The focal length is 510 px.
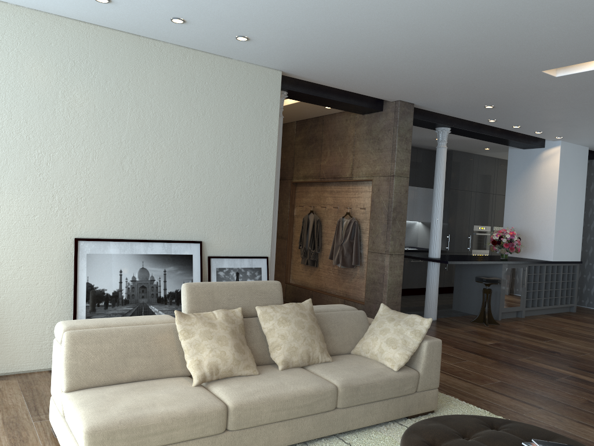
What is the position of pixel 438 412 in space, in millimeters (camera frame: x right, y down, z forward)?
(1086, 1450, 3939)

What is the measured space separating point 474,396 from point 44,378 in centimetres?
359

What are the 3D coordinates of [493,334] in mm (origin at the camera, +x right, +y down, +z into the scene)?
(2675, 1517, 6986)

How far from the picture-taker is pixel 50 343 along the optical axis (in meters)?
4.40

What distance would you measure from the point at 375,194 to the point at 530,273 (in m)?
3.51

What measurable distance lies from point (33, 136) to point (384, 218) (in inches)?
164

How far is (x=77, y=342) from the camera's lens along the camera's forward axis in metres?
3.01

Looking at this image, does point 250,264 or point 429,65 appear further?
point 250,264

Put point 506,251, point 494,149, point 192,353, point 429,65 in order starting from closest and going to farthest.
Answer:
1. point 192,353
2. point 429,65
3. point 506,251
4. point 494,149

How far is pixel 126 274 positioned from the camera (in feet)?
15.3

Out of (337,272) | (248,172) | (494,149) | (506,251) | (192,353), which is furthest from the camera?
(494,149)

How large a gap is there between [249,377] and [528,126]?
20.7 feet

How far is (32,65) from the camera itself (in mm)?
4215

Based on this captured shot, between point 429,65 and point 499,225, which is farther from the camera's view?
point 499,225

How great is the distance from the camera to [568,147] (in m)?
8.89

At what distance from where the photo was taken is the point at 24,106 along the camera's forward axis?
4198 mm

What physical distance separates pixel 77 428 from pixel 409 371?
224cm

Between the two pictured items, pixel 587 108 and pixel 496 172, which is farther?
pixel 496 172

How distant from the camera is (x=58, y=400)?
3039 mm

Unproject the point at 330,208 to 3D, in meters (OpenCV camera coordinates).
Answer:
(0.51, -0.22, 7.80)

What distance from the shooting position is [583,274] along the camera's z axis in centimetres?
1013

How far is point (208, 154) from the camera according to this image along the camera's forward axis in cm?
513

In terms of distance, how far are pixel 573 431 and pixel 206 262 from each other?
3.44 metres
